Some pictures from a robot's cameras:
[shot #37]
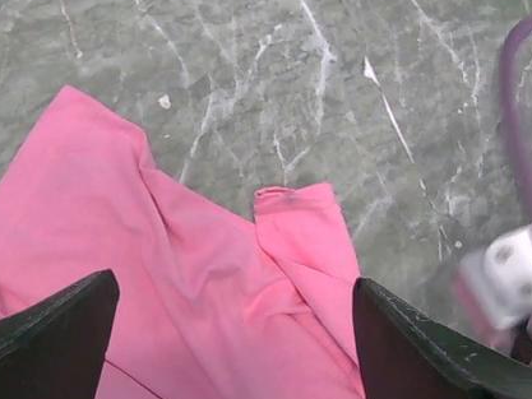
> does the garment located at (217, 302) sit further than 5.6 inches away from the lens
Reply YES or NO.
YES
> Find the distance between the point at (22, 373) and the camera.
3.5 inches
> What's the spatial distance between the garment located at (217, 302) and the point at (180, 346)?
1.5 inches
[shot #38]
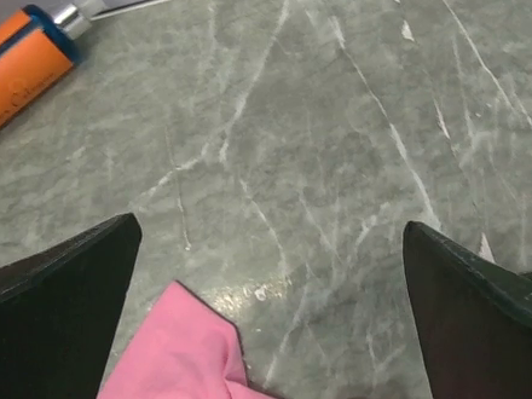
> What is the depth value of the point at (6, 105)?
15.1 inches
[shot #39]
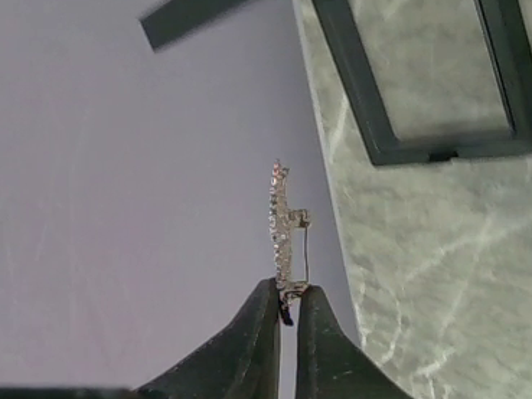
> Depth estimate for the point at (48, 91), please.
8.2 inches
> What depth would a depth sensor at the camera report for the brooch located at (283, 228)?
5.4 inches
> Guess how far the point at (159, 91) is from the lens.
9.1 inches
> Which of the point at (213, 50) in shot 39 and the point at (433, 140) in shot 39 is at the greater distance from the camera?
The point at (213, 50) in shot 39
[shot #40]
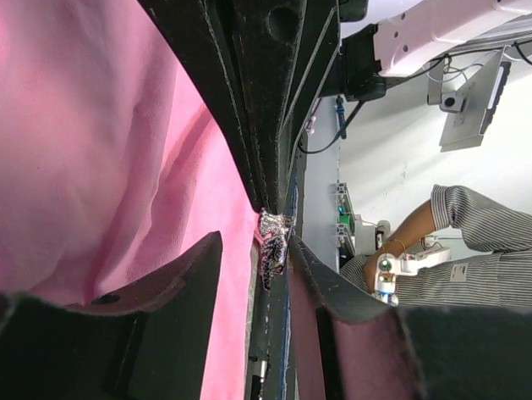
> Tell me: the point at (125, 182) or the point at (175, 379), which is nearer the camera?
The point at (175, 379)
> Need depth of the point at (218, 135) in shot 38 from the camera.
15.5 inches
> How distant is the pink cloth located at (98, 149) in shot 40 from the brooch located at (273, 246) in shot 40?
3.5 inches
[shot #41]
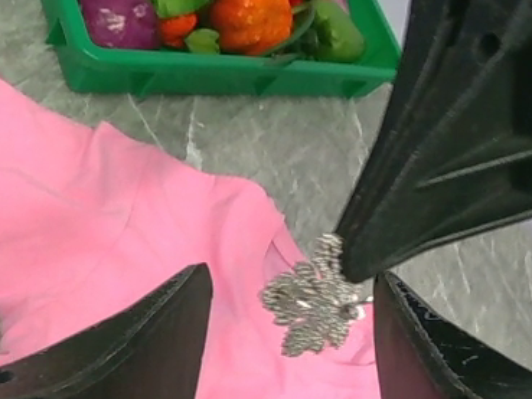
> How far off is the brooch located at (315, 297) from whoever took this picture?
6.6 inches
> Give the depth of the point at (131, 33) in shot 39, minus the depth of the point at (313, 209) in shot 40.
-14.4 inches
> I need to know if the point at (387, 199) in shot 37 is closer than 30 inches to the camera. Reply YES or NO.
YES
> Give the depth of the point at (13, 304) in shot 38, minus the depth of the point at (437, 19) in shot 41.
-3.3 inches
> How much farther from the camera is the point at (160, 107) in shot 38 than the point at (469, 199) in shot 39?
8.2 inches
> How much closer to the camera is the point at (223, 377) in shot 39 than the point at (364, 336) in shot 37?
2.1 inches
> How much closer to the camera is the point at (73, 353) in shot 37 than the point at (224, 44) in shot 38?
11.6 inches
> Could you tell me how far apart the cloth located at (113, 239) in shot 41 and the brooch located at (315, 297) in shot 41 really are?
9.7 inches
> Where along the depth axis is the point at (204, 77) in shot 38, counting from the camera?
15.9 inches
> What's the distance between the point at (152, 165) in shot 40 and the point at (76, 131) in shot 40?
1.7 inches
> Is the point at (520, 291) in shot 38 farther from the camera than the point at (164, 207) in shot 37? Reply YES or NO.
NO
